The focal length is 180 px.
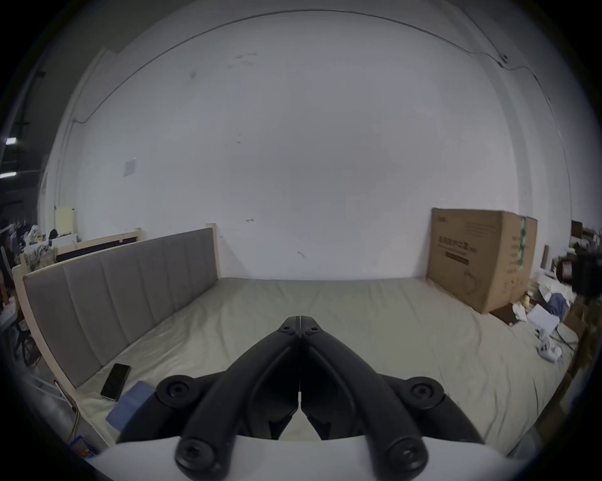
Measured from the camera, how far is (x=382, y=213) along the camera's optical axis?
3.480 ft

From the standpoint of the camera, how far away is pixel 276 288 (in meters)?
0.99

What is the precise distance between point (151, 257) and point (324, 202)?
963 mm

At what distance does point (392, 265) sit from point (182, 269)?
49.97 inches

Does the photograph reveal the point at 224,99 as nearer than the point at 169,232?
Yes

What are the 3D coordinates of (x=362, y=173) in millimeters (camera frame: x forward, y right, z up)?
(1026, 384, 426)

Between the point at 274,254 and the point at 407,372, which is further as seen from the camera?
the point at 274,254

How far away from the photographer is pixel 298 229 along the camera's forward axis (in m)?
1.11

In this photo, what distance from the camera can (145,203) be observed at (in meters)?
1.15

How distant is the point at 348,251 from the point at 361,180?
46.2 centimetres

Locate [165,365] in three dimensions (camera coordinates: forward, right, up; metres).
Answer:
(0.347, -0.413, -0.379)

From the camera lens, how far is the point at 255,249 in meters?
1.15

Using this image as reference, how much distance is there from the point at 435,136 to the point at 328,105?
0.82 metres

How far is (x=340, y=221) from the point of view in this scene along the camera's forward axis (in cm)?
108.9

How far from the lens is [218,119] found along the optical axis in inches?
39.89

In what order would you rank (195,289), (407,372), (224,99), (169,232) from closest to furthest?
(407,372), (195,289), (224,99), (169,232)

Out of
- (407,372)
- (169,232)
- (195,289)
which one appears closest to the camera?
(407,372)

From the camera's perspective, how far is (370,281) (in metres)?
1.07

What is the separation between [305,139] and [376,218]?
0.68 meters

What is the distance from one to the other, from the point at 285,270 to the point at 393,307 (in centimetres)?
70.3

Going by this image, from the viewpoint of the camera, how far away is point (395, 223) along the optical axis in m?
1.06

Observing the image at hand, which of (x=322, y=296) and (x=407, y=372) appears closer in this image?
(x=407, y=372)

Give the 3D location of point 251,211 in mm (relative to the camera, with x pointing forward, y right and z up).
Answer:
(1113, -319, 191)
